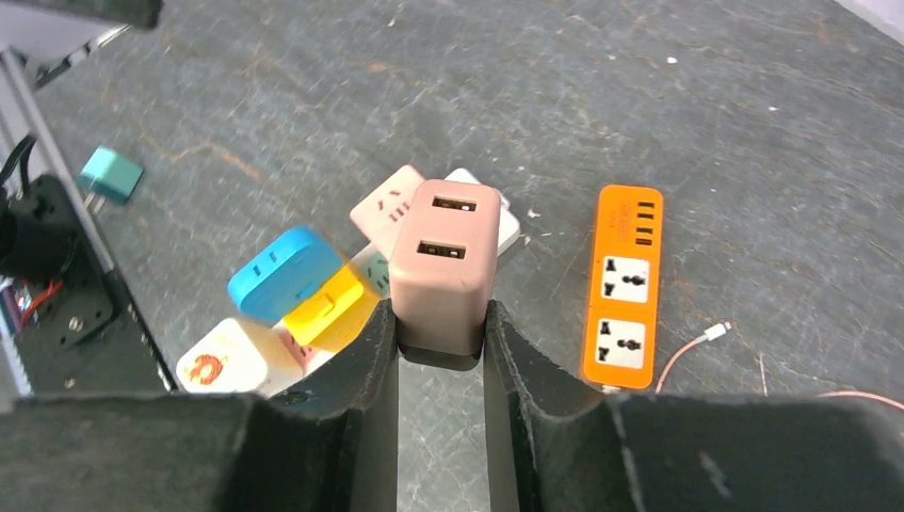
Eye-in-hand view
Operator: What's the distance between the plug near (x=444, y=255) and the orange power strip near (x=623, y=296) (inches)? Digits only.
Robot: 10.5
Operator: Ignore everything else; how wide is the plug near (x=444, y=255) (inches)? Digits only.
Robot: 1.1
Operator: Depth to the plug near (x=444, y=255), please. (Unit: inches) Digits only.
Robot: 4.9
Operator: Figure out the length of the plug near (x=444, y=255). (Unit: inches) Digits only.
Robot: 2.0
